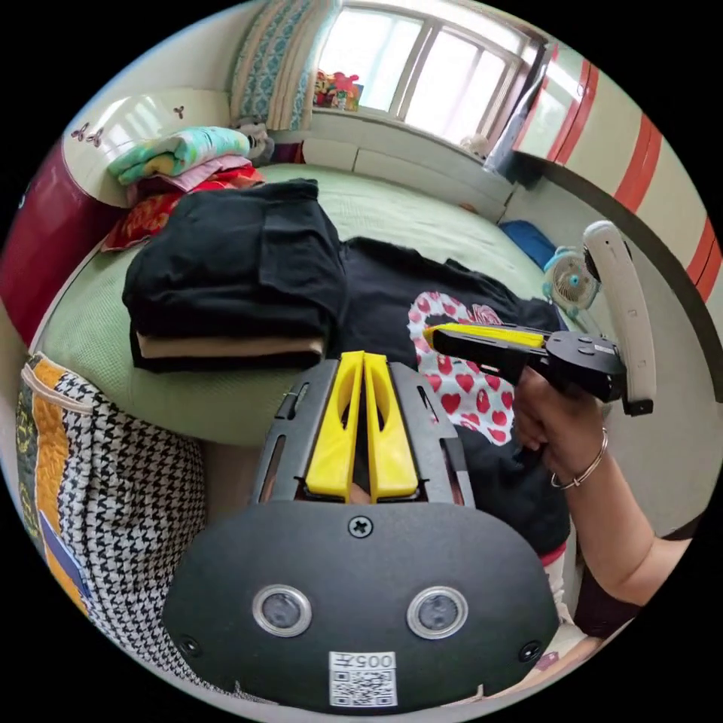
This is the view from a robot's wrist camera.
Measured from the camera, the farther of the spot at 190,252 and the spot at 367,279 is the spot at 367,279.
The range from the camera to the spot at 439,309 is 575 millimetres.
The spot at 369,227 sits 735 millimetres from the camera.
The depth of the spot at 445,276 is 646 millimetres.
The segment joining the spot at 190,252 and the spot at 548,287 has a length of 1575 millimetres.
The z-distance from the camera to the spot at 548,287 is 939 millimetres.
